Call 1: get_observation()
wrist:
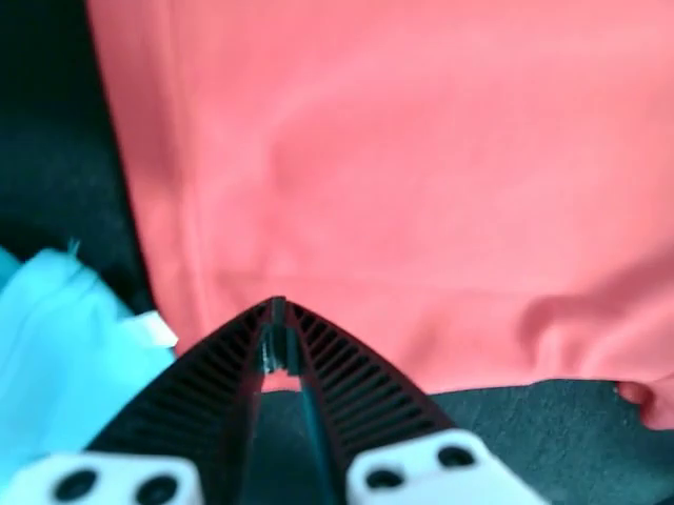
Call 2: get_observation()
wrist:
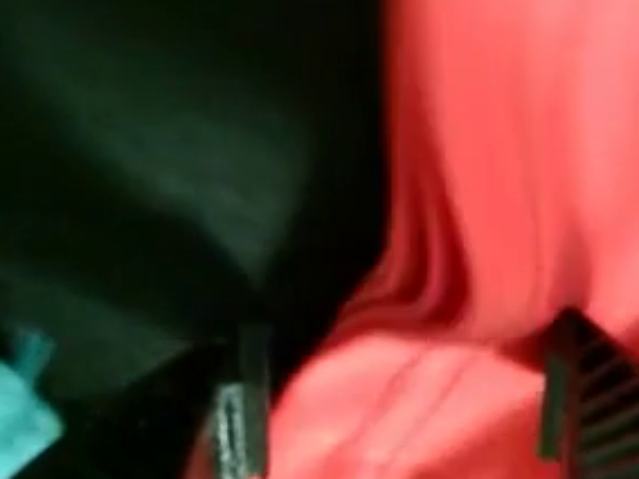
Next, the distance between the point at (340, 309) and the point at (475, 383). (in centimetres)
2.1 centimetres
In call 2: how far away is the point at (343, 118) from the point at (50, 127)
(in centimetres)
3.5 centimetres
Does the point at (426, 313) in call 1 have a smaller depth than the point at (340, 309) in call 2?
No
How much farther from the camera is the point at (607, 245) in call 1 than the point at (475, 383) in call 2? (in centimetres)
5.7 centimetres
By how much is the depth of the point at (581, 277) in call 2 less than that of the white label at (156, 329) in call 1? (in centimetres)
5.2 centimetres
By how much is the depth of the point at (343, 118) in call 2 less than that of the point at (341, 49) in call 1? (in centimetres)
3.2 centimetres
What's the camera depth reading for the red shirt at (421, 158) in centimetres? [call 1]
17.5 centimetres
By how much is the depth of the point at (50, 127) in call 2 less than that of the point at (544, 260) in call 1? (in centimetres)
7.4 centimetres
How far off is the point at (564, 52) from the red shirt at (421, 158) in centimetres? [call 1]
5.8 centimetres
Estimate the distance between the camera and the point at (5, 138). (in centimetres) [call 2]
12.5 centimetres
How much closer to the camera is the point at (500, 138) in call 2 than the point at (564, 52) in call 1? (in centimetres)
3.6 centimetres
